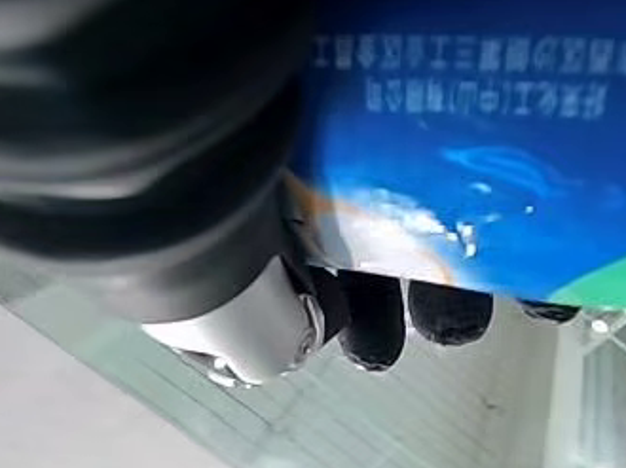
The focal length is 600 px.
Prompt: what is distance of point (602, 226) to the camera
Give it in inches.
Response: 2.7 in, roughly.

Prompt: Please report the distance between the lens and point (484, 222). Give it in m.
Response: Depth: 0.078 m.

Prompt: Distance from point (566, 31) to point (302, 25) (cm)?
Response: Roughly 3.2 cm.

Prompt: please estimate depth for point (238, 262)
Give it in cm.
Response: The depth is 9.5 cm.

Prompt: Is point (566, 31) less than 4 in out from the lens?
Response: yes

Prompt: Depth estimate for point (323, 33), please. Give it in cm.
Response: Depth: 8.4 cm.

